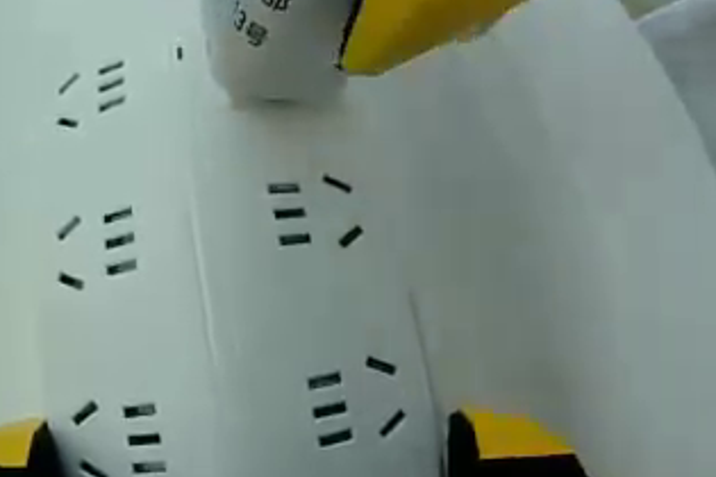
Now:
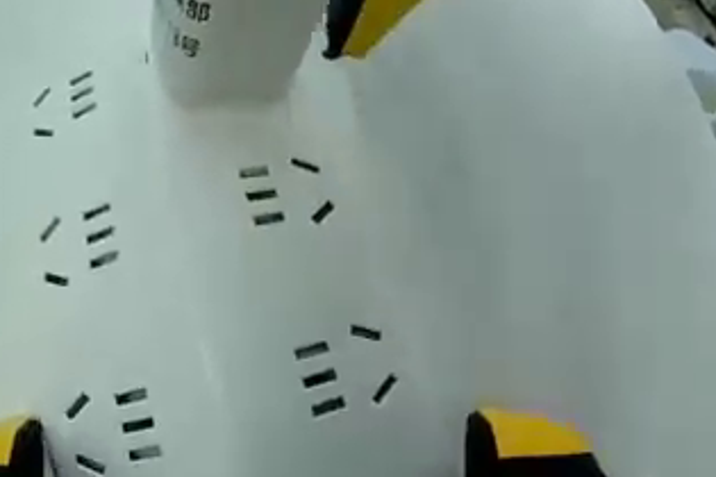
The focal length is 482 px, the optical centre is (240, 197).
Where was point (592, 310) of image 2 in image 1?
[535, 247]
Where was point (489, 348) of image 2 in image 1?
[429, 307]
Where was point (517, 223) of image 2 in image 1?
[439, 173]
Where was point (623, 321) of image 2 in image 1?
[573, 252]
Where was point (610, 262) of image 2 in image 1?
[548, 194]
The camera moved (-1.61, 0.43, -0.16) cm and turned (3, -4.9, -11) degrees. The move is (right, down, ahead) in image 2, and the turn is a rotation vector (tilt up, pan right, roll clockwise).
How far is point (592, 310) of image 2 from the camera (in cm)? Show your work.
Match in image 1: (535, 247)
Lens distortion: too large to triangulate
Depth: about 12.7 cm
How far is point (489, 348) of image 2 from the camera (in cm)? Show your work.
Match in image 1: (429, 307)
Lens distortion: too large to triangulate
Depth: about 12.4 cm
